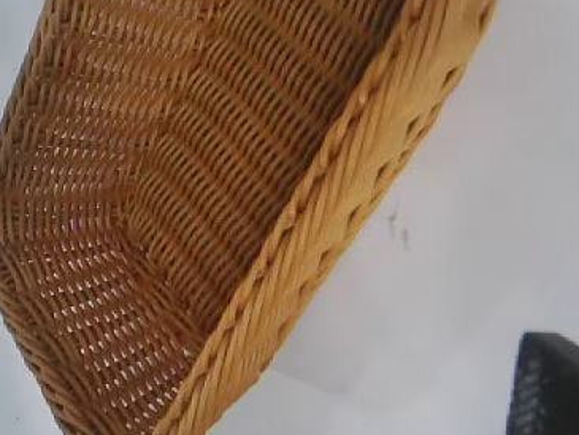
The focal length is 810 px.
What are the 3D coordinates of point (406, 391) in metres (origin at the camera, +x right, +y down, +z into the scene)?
(0.047, 0.069, 0.337)

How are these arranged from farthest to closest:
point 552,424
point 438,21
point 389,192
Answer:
point 389,192 > point 438,21 > point 552,424

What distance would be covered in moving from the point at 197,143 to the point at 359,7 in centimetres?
11.2

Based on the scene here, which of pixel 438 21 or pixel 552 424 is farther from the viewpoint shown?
pixel 438 21

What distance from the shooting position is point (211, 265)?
401 mm

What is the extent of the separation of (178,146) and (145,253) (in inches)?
2.42

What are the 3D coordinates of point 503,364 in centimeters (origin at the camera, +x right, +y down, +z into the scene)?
(7.8, 5.4, 31.1)

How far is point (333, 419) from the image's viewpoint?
36.0 centimetres

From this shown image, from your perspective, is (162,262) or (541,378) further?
(162,262)

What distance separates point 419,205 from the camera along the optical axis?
332 mm

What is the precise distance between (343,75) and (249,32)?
6.1 centimetres

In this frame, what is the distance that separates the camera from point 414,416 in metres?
0.335

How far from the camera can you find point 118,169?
0.432 metres

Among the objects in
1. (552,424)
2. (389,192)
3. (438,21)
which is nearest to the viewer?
(552,424)

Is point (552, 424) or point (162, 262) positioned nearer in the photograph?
point (552, 424)

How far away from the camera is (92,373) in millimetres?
375

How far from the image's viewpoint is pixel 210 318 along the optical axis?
0.402 metres

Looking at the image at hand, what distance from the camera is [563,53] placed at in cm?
29.4

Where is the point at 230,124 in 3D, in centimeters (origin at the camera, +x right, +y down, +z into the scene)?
(-2.9, -4.5, 39.3)

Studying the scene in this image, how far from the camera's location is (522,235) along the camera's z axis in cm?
30.5

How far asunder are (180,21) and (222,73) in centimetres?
3.4

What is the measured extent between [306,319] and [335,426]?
0.047 metres

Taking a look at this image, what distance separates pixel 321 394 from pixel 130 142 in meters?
0.165
